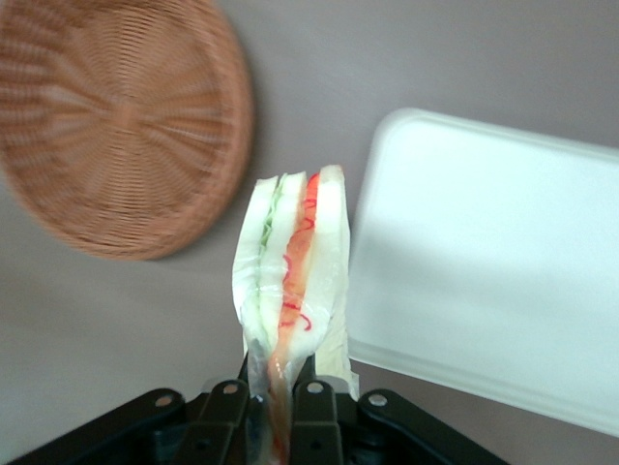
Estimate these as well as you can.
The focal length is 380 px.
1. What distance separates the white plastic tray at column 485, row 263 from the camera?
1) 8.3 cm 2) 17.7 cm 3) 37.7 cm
3)
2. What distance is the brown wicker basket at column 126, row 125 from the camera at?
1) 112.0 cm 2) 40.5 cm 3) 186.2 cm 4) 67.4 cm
2)
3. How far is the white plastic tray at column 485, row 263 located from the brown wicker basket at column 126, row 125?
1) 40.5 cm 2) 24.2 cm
1)
